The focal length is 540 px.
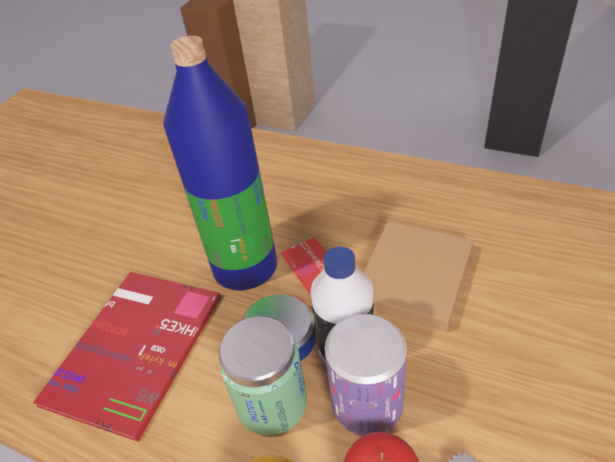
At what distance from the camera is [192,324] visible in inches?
25.51

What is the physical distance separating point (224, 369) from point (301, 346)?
0.401 feet

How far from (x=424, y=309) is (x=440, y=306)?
0.019 metres

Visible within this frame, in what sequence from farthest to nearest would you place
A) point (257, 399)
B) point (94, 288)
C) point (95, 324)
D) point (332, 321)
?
1. point (94, 288)
2. point (95, 324)
3. point (332, 321)
4. point (257, 399)

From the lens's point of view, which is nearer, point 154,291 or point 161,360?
point 161,360

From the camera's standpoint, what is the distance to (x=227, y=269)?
665mm

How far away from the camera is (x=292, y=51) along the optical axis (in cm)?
208.2

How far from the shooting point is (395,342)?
0.487m

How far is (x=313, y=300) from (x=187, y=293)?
21.7cm

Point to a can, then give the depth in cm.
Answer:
[366,373], 46.8 cm

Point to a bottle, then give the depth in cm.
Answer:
(219, 169), 55.6 cm

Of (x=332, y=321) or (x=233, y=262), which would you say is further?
(x=233, y=262)

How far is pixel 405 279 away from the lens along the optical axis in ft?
2.133

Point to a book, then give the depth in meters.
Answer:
(129, 355), 0.625 meters

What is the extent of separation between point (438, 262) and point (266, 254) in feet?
0.698

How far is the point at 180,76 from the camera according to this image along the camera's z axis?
1.691ft

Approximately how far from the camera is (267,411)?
0.510 metres

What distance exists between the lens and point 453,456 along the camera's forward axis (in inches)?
19.80

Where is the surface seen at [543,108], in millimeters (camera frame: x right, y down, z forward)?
(813, -423, 1864)

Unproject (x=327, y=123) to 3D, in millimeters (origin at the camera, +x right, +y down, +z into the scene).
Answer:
(86, -455, 2293)

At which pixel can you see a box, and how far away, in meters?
(418,274), 0.654 meters
